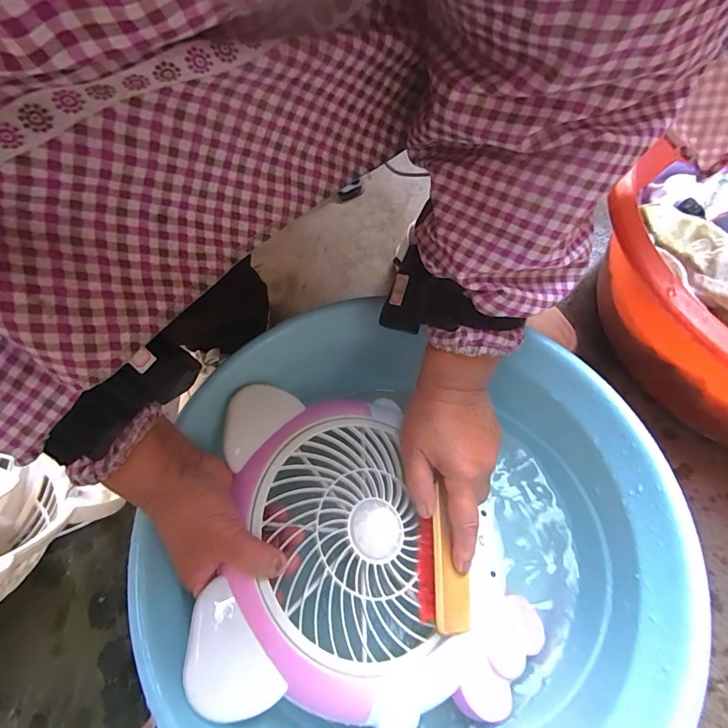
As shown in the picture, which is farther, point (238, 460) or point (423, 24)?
point (238, 460)

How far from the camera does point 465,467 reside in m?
0.34

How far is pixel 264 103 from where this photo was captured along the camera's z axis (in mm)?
225

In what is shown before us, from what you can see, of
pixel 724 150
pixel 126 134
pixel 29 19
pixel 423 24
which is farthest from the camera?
pixel 724 150

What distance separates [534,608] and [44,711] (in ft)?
1.46

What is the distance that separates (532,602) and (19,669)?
47.3cm

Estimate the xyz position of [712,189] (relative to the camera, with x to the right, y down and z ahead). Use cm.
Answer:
(40.2, -20.3, 53.8)

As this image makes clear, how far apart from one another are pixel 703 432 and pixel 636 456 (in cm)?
20.2

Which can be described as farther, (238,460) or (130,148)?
(238,460)

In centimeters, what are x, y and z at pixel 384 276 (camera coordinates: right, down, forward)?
(2.7, -12.1, 61.2)

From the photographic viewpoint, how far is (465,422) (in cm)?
34.2

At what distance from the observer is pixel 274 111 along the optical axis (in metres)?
0.23

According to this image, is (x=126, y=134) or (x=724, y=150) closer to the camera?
(x=126, y=134)

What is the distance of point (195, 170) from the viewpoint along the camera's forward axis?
0.23 m

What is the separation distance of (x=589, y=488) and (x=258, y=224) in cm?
34.7

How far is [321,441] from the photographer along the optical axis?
0.37m

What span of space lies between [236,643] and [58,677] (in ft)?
0.77

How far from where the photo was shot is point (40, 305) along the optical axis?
186mm

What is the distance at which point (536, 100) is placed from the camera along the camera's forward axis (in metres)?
0.23

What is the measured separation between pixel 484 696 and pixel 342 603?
13.9cm

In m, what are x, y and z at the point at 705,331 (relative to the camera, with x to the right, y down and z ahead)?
(0.271, -0.025, 0.367)

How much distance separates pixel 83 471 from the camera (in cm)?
26.3

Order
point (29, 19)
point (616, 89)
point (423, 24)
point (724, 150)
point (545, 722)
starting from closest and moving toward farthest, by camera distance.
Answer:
point (29, 19) < point (616, 89) < point (423, 24) < point (545, 722) < point (724, 150)
